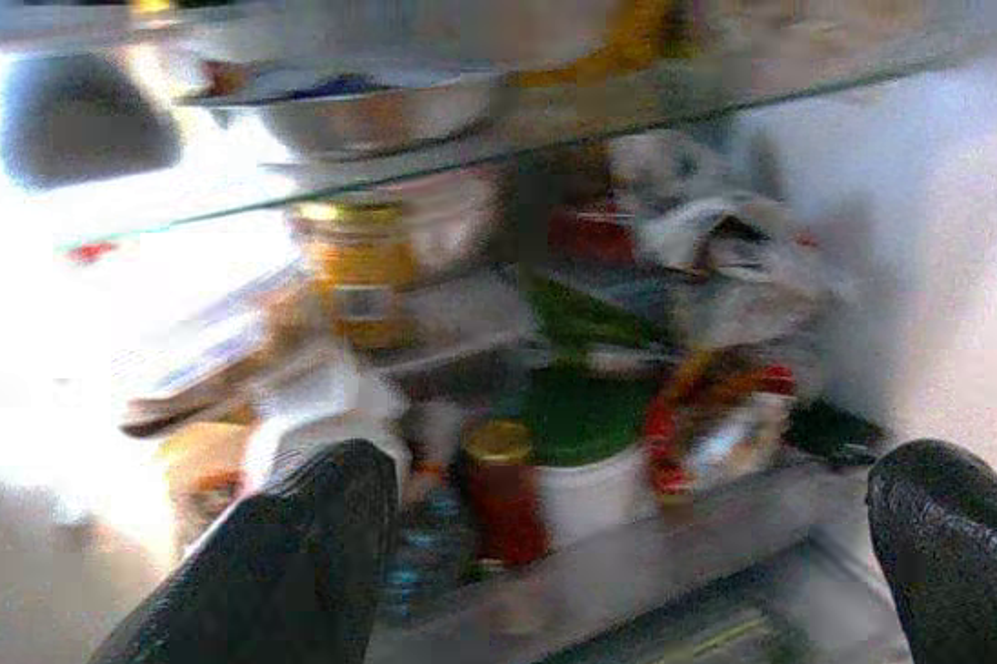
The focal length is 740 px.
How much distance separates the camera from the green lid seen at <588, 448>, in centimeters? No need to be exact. The camera is 47 centimeters from the green lid seen at <588, 448>.
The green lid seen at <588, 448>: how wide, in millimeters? I'd put it at 81 millimeters.
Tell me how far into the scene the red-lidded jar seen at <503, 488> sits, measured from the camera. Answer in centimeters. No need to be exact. About 45 centimeters from the camera.
